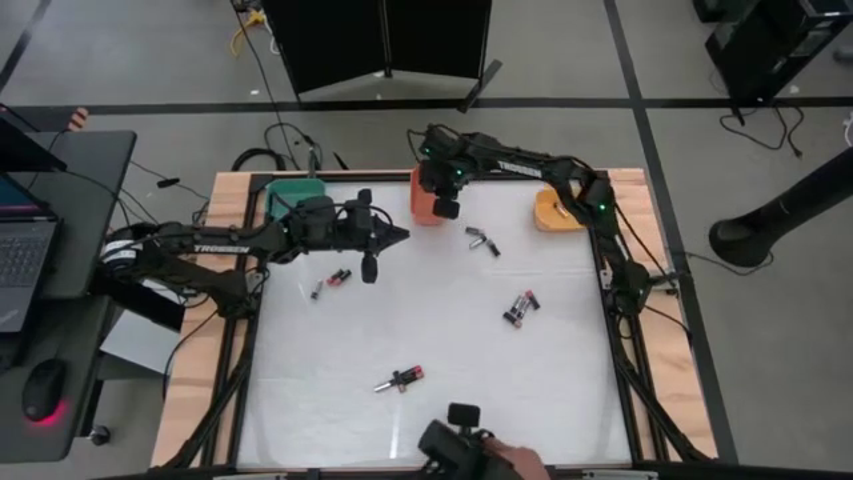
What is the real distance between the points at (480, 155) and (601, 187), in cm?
23.6
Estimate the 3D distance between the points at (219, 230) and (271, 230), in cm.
8.9
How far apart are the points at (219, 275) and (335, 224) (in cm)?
28.1
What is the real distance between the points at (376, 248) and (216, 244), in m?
0.28
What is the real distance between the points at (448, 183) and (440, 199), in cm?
4.3
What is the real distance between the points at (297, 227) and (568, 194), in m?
0.50
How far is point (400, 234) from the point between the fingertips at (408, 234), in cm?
1.7
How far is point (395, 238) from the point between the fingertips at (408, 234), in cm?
3.4
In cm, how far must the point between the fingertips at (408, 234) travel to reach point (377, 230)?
6.4
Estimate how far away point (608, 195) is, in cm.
78.5
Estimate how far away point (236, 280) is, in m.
0.91
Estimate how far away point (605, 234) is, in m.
0.83
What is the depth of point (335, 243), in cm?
82.2
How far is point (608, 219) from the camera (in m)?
0.81
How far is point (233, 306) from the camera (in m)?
0.91
